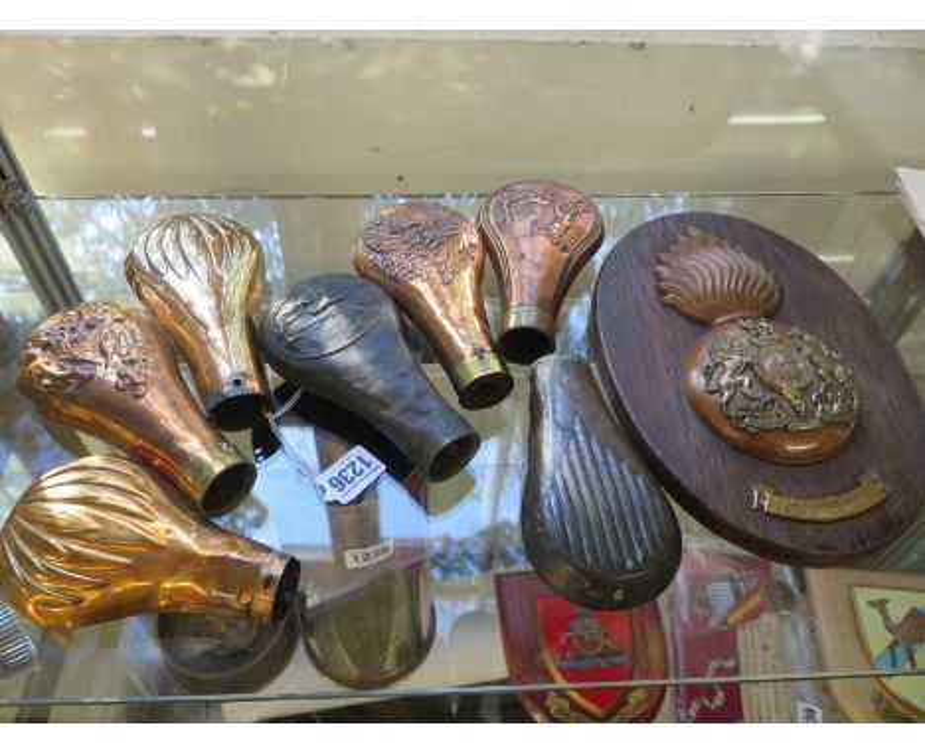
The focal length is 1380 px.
Input: What depth does the camera see the copper powder flask at (131,398) at?
Output: 81.9 cm.
Input: Could you estimate how far the embossed copper powder flask at (591,497) is from the camera?
Output: 78.6 cm.
Input: Say the depth of the dark brown leather flask at (364,368).
Output: 84.0 cm.
